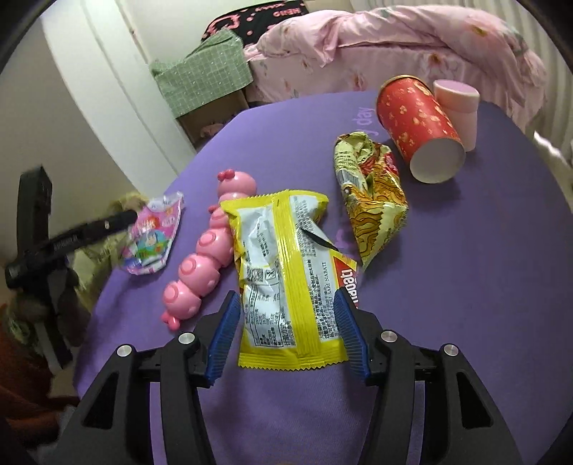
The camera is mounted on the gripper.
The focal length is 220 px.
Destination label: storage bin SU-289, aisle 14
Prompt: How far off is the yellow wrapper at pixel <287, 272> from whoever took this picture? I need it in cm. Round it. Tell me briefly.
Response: Somewhere near 12 centimetres.

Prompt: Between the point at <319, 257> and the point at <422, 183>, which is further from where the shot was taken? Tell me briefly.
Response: The point at <422, 183> is more distant.

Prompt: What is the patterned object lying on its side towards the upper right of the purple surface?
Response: It is a red paper cup with a light-coloured pattern.

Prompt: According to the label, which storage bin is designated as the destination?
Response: SU-289

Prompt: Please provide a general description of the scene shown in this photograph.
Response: The photograph shows a purple surface with several small household items and pieces of packaging scattered across it. Black gripper fingers with blue tips extend from the bottom edge, and another black gripper is visible at the left. A bed with pink bedding stands in the background.

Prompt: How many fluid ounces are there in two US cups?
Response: 16 US fluid ounces

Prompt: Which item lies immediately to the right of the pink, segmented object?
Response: A yellow and white packet

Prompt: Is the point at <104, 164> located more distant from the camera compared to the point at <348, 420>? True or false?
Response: true

